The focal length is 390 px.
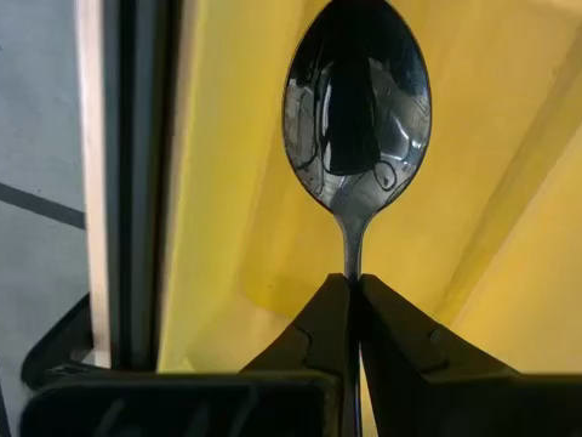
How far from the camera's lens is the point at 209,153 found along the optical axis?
0.558ft

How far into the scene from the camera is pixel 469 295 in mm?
179

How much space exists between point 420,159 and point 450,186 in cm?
6.6

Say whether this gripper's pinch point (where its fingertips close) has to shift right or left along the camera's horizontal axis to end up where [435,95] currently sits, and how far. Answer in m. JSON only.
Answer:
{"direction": "right", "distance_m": 0.035}

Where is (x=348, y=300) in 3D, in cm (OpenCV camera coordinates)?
(1.3, 1.8, 8.6)

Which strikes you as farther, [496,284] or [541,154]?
[496,284]

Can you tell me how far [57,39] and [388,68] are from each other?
1218mm

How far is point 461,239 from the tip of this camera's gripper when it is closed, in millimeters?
81

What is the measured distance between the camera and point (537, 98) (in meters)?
0.13

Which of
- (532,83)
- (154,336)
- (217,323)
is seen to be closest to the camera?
(532,83)

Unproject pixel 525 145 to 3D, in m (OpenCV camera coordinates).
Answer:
(0.088, -0.028, 0.141)

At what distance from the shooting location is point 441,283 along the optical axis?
0.18 metres

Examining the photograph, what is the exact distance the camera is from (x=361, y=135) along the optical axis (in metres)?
0.10

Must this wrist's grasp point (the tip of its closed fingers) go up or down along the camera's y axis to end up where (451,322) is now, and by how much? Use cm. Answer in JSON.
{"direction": "down", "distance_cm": 3.1}

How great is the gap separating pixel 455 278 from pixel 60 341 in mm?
233

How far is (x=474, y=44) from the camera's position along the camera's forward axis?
130 millimetres

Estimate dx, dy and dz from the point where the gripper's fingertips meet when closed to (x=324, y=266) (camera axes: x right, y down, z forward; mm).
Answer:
(-1, 3, 79)

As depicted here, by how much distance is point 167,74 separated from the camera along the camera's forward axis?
151 mm

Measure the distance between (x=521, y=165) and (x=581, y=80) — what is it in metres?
0.03

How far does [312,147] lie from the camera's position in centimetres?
10.0

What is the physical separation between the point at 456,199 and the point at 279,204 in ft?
0.25

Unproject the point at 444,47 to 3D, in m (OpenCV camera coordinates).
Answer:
(0.053, -0.059, 0.132)

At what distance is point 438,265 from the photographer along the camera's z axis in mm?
174

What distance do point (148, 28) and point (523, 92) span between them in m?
0.13

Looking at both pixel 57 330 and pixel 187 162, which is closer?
pixel 187 162

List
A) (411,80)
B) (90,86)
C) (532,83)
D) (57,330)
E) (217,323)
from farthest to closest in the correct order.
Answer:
(57,330) → (217,323) → (90,86) → (532,83) → (411,80)

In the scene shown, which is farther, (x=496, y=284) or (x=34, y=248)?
(x=34, y=248)
